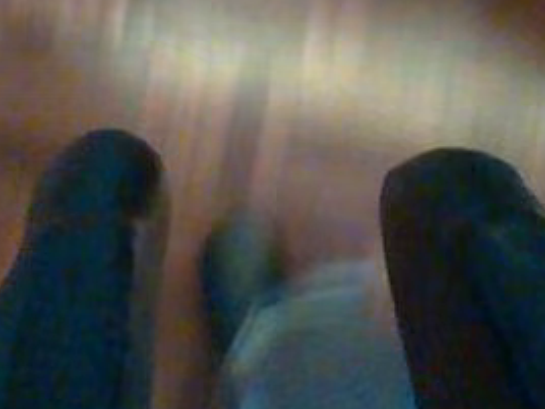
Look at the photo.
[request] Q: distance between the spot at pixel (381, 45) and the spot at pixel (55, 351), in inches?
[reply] 25.6 inches.
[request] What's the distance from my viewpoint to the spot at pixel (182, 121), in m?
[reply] 0.660 metres.
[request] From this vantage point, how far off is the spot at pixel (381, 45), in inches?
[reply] 27.1 inches.
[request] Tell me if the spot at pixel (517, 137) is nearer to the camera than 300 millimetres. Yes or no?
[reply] No.
